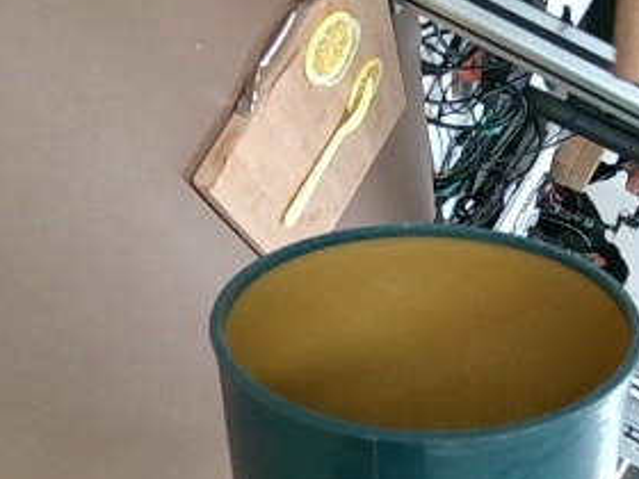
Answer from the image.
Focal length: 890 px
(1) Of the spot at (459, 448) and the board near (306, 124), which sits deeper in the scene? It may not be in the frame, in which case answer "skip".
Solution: the board near (306, 124)
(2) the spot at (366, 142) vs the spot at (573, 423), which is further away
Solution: the spot at (366, 142)
